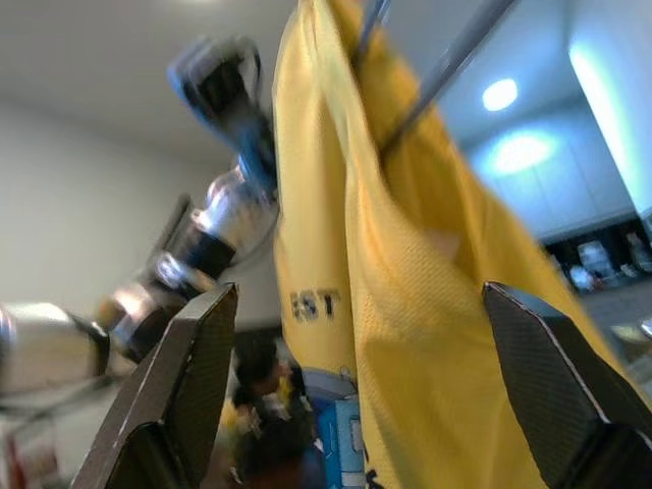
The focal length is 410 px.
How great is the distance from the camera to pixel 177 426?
69 mm

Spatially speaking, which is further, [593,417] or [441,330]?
[441,330]

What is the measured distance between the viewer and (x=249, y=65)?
13.43 inches

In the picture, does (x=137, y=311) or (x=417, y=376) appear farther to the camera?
(x=137, y=311)

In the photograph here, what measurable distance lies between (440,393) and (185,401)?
2.71 inches

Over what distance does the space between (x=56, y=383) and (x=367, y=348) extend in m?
0.325

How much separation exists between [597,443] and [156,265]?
1.240 ft

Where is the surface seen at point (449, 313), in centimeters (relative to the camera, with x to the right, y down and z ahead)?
(3.1, 1.8, 10.2)

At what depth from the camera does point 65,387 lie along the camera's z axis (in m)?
0.340

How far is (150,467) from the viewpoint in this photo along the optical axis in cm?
6.7

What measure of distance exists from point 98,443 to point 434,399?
8.1cm

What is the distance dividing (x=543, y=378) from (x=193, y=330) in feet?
0.227

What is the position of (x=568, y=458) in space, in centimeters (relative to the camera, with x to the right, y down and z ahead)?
(4.3, 3.8, 7.2)

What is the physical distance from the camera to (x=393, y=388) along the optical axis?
11.2cm

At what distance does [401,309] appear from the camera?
0.105m

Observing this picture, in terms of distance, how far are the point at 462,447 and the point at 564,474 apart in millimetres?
42

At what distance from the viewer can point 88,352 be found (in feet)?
1.143

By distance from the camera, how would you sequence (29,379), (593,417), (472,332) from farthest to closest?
(29,379)
(472,332)
(593,417)

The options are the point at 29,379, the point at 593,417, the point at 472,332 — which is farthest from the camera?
the point at 29,379

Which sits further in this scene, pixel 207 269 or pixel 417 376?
pixel 207 269

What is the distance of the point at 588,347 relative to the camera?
0.247 feet

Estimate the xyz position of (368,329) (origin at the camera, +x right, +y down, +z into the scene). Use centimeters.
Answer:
(1.2, 2.4, 11.2)

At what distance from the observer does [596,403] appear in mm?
66
